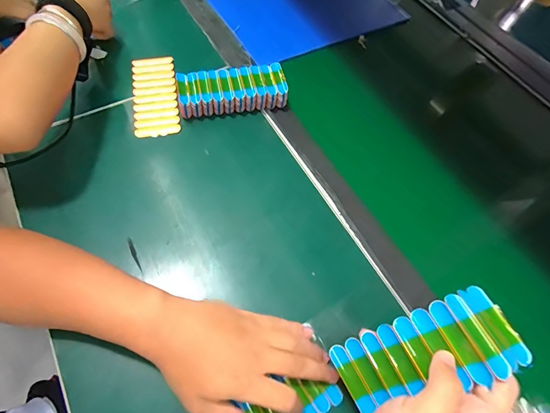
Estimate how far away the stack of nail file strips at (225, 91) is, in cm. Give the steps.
Edges: (177, 96), (287, 85)
Actual span ≈ 16.3 cm
Span in pixels = √((287 - 177)² + (96 - 85)²) = 111 px
Focal length ≈ 330 px
Distance from the camera = focal length × actual span / span in pixels = 330 × 16.3 / 111 = 48.5 cm
